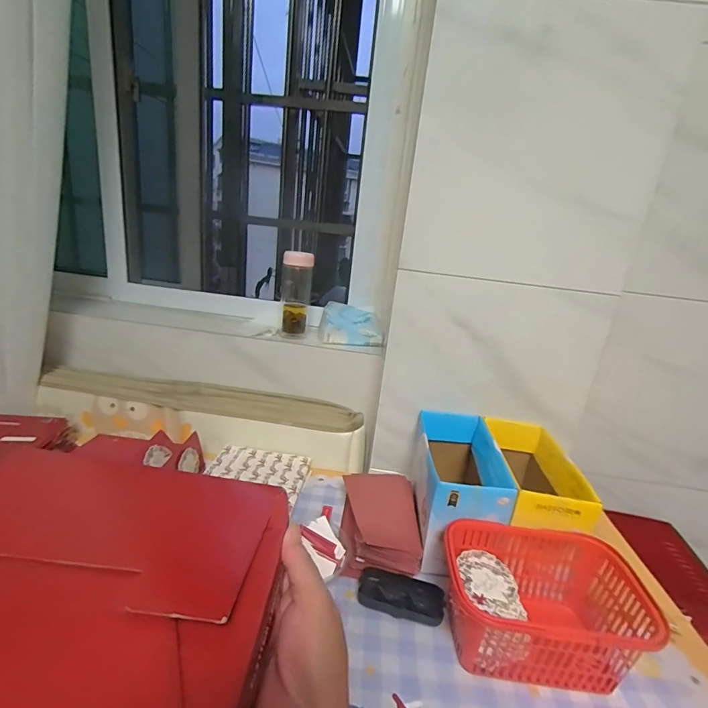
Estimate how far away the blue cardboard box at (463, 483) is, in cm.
66.1
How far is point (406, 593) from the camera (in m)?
0.521
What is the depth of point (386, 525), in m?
0.620
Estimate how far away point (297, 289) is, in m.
0.836
